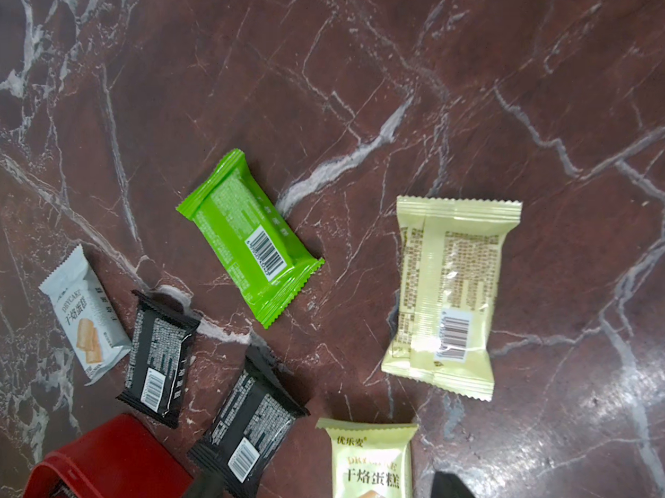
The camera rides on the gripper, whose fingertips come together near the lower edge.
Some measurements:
How much left-right adjustment before the fingers are lined up with the green packet near <268, 262> (centimeters)? Roughly is fine. Reply in plain English.
Just about 3 cm left.
Estimate the left/right move needed to align the gripper with the black packet near <165, 330>. Give it in centimeters. Roughly is fine. Reply in plain English.
Estimate: 11 cm left.
if the hand moves 17 cm straight ahead, does it still fall short of the black packet near <165, 330>
No.
What lateral offset separates the cream packet near <84, 311> from the gripper's fingertips (centimeters)? Roughly is fine. Reply in plain English.
Probably 18 cm left.
Project the fingertip-to-cream packet near <84, 311> vector onto the approach axis: how long is it (centimeters)? Roughly is fine. Reply in plain English.
Looks like 16 cm.
Gripper-frame vertical error to the green packet near <268, 262> (centimeters)? Roughly is fine. Reply in plain English.
Jog 1 cm up.
I need the approach-axis distance from the fingertips to the green packet near <268, 262>. Give it in centimeters. Roughly is fine. Reply in plain English.
Close to 12 cm.
